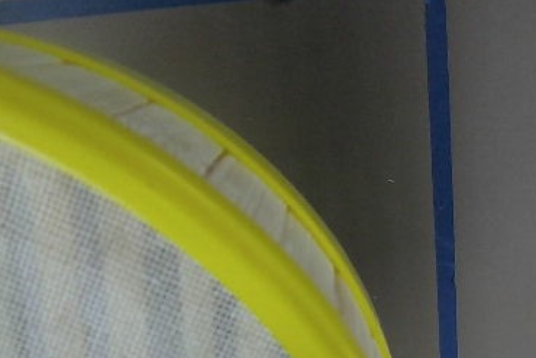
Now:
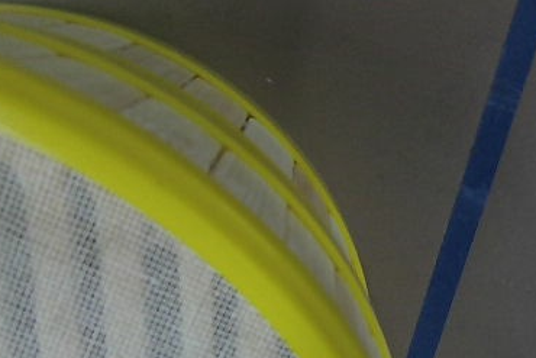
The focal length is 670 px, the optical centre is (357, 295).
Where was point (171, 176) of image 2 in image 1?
moved
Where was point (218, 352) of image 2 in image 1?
moved
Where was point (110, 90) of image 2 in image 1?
moved
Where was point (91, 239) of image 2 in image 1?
moved
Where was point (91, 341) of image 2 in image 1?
moved
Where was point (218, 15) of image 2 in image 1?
out of view
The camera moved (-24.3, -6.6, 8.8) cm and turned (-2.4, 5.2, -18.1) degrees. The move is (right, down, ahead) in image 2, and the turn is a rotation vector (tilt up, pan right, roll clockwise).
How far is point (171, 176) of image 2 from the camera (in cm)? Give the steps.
Same point in image 1: it moved, so can't triangulate
Depth ≈ 10.1 cm
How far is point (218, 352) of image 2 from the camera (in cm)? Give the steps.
Same point in image 1: it moved, so can't triangulate
Depth ≈ 14.1 cm
